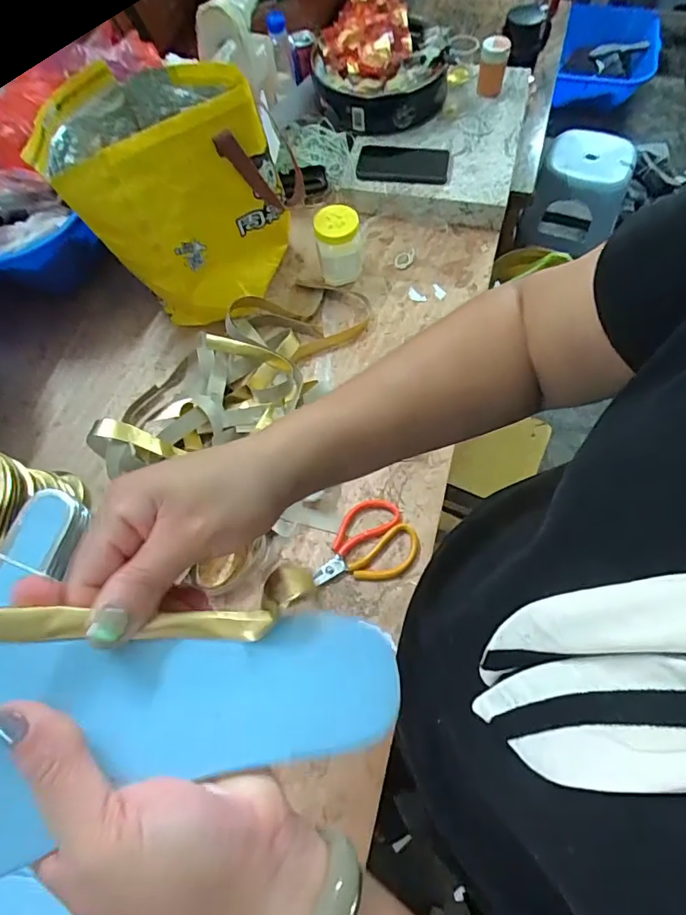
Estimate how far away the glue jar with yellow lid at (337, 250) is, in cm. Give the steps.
Edge pixels: (333, 204), (344, 286)
True size ≈ 13.6 cm
Apparent size = √((344 − 333)² + (286 − 204)²) = 83 px
Focal length ≈ 500 px
Depth = focal length × true size / apparent size = 500 × 13.6 / 83 = 81.9 cm
